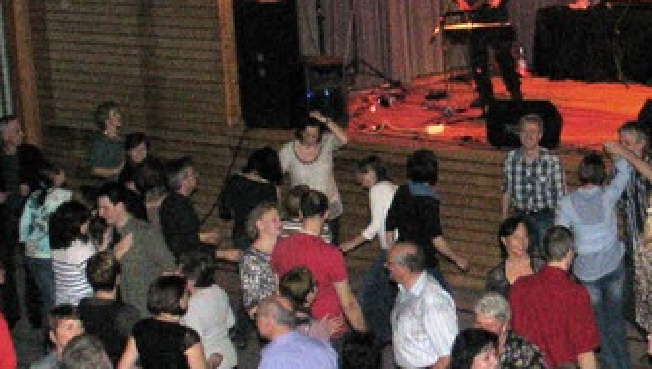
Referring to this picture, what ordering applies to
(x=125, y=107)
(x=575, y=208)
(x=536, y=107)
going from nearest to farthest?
1. (x=575, y=208)
2. (x=536, y=107)
3. (x=125, y=107)

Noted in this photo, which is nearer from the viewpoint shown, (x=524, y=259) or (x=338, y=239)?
(x=524, y=259)

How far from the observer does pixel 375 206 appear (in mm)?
9603

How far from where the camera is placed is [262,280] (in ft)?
27.2

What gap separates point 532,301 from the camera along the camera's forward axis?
7.72 meters

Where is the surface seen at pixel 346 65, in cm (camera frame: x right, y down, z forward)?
(19, -108, 1561)

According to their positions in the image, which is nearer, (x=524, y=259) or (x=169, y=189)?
(x=524, y=259)

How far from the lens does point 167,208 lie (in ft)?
31.8

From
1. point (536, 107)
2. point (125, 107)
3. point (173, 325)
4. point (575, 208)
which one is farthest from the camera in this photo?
point (125, 107)

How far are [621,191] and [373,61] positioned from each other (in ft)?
22.0

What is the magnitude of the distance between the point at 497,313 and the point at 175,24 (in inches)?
285

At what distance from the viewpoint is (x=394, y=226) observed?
9265mm

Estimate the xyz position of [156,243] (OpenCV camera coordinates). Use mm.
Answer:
(-895, 313, 9114)

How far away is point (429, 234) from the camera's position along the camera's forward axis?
9.18 metres

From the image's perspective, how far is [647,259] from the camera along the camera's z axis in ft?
27.7

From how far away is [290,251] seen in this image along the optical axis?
8.29 m

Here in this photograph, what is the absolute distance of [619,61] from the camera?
1558cm

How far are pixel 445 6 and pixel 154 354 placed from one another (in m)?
9.57

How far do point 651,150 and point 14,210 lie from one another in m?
4.35

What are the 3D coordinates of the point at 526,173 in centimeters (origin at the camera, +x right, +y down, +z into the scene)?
(118, -6, 1004)

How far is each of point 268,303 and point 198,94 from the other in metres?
6.82

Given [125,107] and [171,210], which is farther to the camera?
[125,107]

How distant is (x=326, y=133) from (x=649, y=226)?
152 inches
